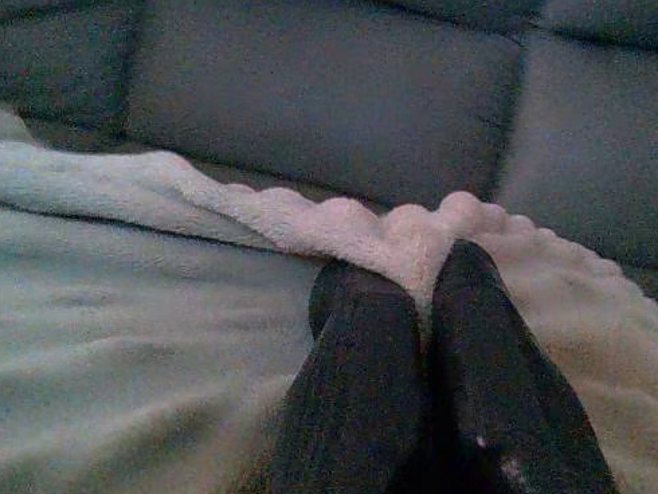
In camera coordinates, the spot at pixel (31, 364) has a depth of 9.0 cm.
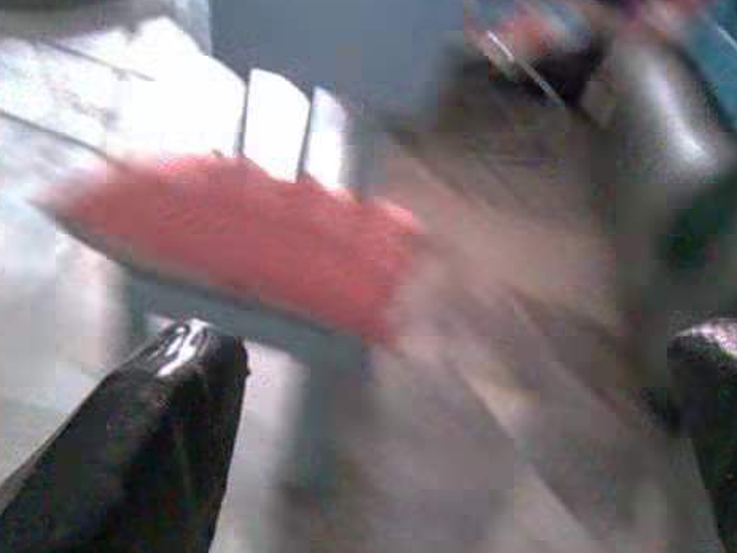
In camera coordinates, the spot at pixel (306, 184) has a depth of 87.2 cm.
